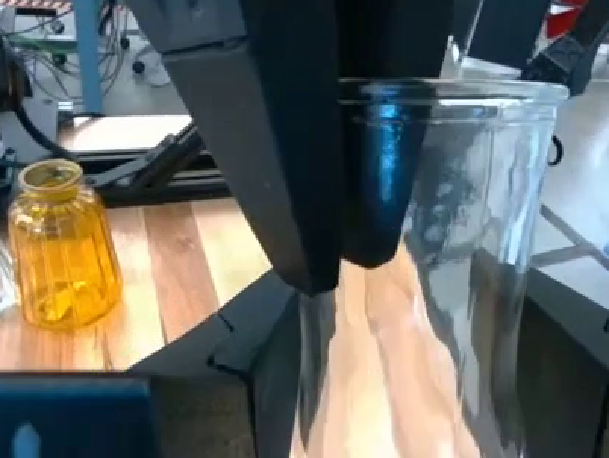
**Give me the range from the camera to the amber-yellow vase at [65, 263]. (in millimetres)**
319 mm.

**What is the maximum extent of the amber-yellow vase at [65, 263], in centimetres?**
11.7 cm.

